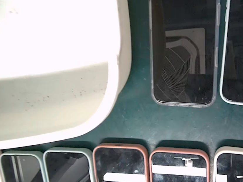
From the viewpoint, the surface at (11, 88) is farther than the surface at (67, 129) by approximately 5.2in.
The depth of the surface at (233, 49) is 7.5in.
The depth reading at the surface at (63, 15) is 11.0in.
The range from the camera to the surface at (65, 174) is 12.3in.
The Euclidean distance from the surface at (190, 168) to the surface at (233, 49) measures 5.6in.
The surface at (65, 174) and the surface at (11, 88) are 5.3in apart.
